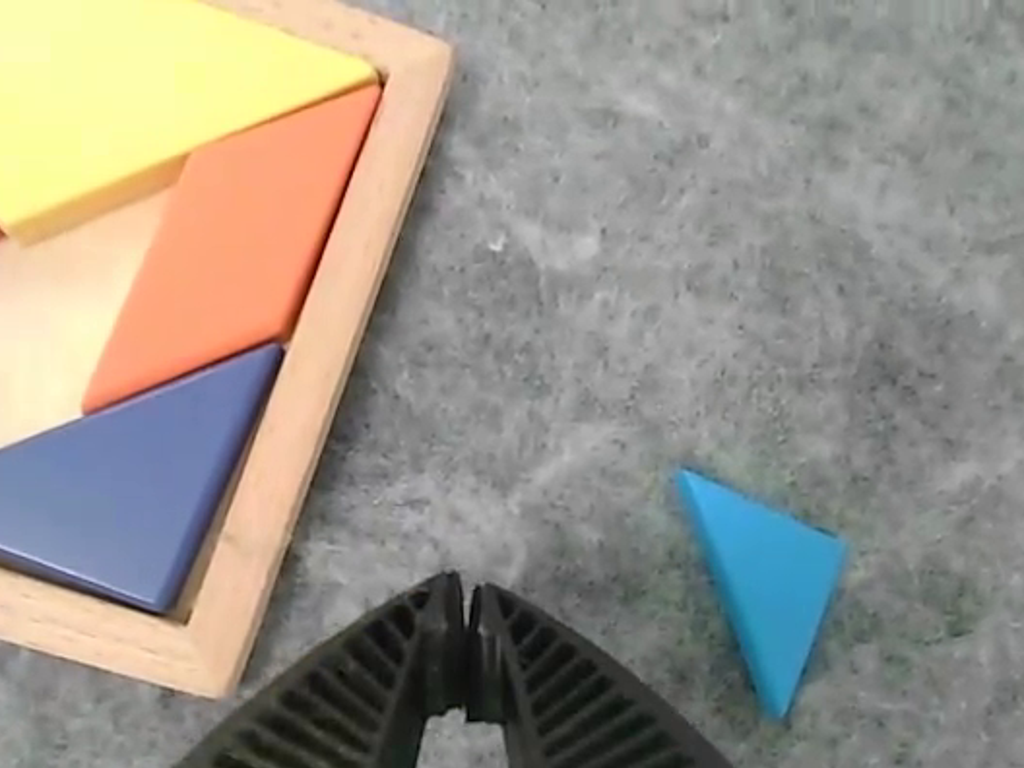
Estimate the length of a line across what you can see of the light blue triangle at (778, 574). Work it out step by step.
Real size: about 2.5 cm
Endpoints: (720, 597), (847, 547)
Size in the image = sqrt((847 - 720)^2 + (597 - 547)^2) = 136 px
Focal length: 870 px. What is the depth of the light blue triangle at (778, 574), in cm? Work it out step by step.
Distance from the camera = focal length * real size / size in the image = 870 * 2.5 / 136 = 16.0 cm
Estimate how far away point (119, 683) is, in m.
0.147
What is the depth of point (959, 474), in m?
0.174
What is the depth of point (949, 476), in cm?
17.3
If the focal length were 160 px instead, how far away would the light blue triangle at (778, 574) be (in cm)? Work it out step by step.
Distance from the camera = focal length * real size / size in the image = 160 * 2.5 / 136 = 2.9 cm
